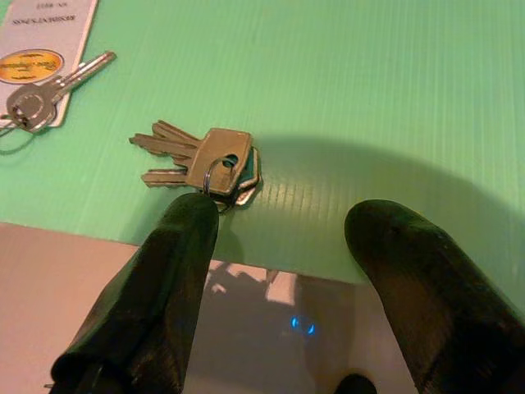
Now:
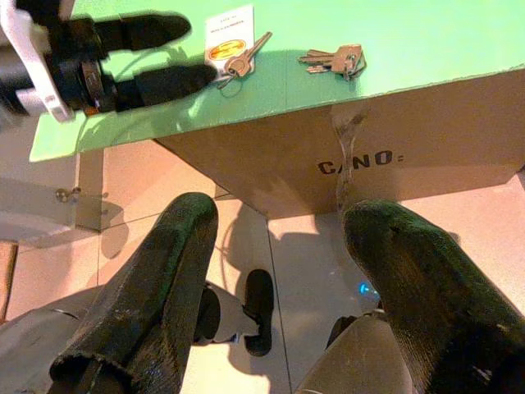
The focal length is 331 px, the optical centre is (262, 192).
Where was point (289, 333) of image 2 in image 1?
out of view
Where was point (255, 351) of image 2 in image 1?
out of view
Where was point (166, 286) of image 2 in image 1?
on the gripper
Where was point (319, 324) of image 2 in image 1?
out of view
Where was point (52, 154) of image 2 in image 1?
out of view
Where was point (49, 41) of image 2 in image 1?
out of view
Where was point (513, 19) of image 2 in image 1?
out of view
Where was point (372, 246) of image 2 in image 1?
on the gripper
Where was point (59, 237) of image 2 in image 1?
out of view
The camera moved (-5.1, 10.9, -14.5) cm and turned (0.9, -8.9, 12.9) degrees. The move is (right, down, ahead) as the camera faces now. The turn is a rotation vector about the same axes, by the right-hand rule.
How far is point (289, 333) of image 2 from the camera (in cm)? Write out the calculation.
In image 1: out of view, so can't triangulate
Estimated depth ~ 66.9 cm
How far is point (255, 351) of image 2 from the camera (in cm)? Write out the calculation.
In image 1: out of view, so can't triangulate
Estimated depth ~ 64.3 cm
